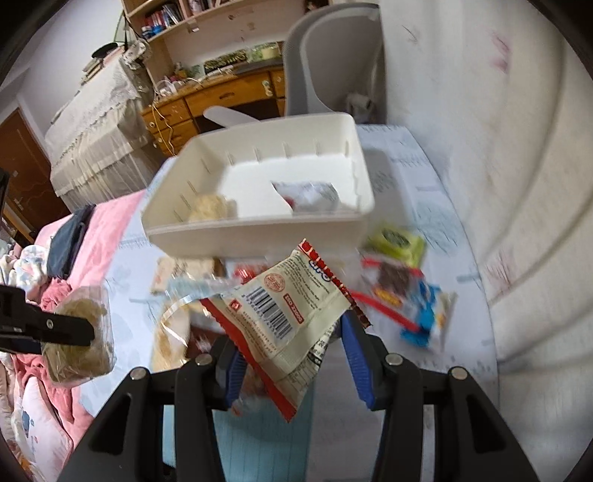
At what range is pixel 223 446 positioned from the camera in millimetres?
174

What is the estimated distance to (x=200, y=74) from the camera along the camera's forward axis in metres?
1.217

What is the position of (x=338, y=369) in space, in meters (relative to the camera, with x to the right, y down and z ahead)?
(0.045, 0.137, 0.216)

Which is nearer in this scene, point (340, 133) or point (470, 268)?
point (470, 268)

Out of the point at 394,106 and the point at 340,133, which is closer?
the point at 340,133

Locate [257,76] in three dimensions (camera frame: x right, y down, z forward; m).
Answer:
(-0.189, -0.806, 0.906)

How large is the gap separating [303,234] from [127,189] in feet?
5.887

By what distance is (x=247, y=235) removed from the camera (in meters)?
0.260

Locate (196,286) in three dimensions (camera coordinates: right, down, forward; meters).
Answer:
(-0.132, 0.059, 0.280)

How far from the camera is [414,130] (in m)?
0.438

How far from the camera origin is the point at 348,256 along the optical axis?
0.279 m

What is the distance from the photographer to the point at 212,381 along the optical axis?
0.064m

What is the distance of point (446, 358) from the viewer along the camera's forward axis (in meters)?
0.196

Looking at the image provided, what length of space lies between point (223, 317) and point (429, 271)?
0.881 feet

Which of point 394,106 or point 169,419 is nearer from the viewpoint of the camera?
point 169,419

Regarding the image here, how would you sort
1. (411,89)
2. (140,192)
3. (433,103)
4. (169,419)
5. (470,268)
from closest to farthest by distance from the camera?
(169,419) < (470,268) < (433,103) < (411,89) < (140,192)

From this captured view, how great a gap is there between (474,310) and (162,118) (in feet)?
5.156

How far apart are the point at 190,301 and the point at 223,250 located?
0.081m

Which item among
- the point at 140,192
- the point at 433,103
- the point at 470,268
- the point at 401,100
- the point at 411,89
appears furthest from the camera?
the point at 140,192

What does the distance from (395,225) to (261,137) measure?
0.289 metres

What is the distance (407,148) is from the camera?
416 mm

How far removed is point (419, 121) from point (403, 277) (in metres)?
0.370

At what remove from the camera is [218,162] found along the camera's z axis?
45.8 cm
